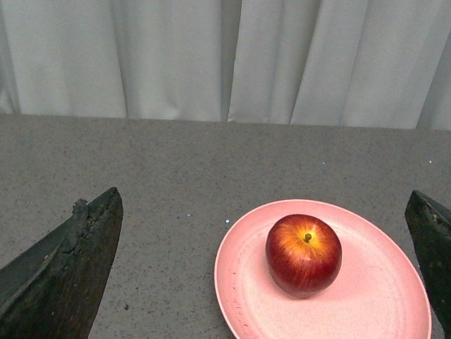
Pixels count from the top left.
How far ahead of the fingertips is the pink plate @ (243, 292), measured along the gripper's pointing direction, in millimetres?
Roughly 157 millimetres
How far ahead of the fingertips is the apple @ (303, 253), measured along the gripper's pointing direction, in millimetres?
Roughly 157 millimetres
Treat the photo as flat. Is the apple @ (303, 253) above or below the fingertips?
Below
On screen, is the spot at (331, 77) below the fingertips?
No
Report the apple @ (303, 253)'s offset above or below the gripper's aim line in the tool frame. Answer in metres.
Down: 0.202 metres
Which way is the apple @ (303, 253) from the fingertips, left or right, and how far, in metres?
Right: 0.063 metres
